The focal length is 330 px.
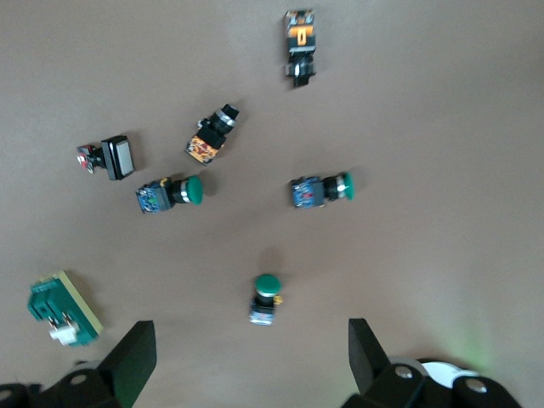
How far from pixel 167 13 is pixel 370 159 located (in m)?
0.30

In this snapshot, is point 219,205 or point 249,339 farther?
point 249,339

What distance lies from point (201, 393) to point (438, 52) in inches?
26.14

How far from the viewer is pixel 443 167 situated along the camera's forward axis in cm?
44.3

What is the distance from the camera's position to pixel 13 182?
43.5 centimetres

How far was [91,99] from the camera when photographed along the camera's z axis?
0.40m

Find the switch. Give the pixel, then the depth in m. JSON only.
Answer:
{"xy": [64, 310], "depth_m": 0.475}

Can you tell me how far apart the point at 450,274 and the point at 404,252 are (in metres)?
0.09

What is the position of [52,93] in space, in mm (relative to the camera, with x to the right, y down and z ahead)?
(-267, -135, 392)

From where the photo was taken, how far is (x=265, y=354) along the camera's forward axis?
22.55 inches

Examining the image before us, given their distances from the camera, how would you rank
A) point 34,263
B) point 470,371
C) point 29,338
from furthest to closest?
point 470,371
point 29,338
point 34,263

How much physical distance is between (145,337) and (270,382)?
540 mm

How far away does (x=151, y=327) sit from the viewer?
0.15m

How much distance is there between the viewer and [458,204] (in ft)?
1.53

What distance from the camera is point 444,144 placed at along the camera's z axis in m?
0.43

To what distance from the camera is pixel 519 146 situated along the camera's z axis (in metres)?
0.43

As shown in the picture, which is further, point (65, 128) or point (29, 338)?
point (29, 338)

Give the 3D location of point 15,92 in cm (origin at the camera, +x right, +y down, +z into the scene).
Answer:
(-30.9, -13.6, 39.1)
